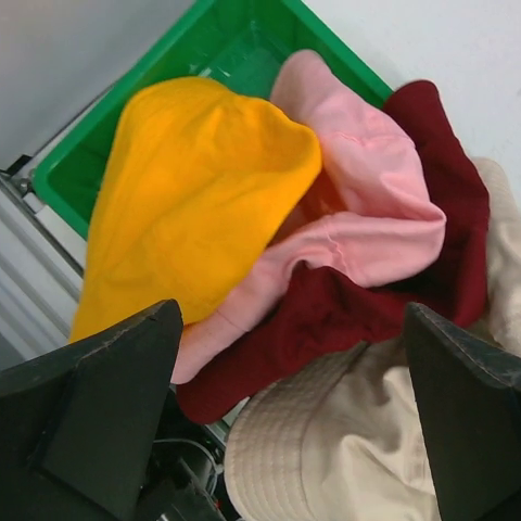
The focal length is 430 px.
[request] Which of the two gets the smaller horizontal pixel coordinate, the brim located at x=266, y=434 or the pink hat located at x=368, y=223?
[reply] The brim.
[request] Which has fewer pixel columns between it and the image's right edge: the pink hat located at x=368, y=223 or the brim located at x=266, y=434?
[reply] The pink hat.
